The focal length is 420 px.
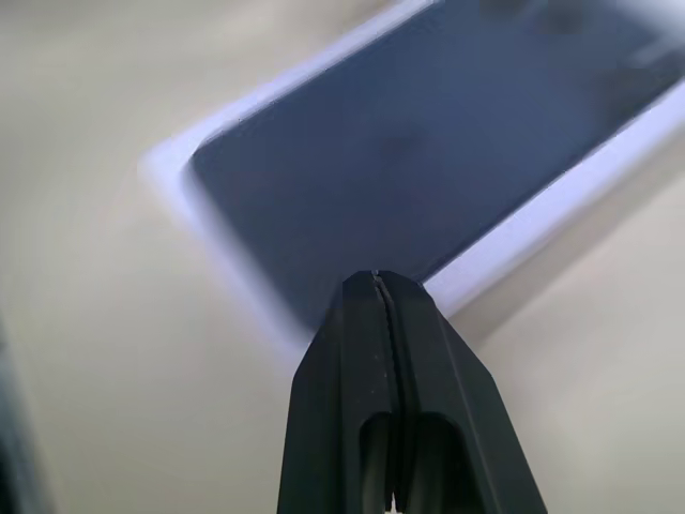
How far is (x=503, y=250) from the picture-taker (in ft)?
0.39

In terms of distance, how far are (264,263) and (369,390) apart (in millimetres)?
56

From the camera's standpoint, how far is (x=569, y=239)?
0.423 feet

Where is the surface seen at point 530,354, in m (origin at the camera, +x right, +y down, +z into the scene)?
(0.057, 0.029, 0.124)

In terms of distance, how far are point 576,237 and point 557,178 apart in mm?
19

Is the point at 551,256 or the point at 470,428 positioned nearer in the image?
the point at 470,428

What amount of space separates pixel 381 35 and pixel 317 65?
0.078 feet

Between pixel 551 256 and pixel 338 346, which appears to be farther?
pixel 551 256

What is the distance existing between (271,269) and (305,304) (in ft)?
0.04

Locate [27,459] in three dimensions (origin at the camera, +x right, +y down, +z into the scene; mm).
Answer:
(-99, 65, 133)

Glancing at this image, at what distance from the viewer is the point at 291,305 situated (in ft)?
0.34

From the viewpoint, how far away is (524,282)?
127mm

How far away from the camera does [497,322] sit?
12.5cm

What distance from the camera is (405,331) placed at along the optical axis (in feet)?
0.23

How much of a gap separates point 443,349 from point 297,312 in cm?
4.5

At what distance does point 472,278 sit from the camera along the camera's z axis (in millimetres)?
114

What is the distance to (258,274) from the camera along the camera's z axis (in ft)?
0.36

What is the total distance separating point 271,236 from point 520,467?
0.08 metres

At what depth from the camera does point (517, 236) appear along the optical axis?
0.12 meters

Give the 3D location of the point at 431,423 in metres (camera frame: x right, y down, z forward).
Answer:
(0.013, 0.023, 0.057)
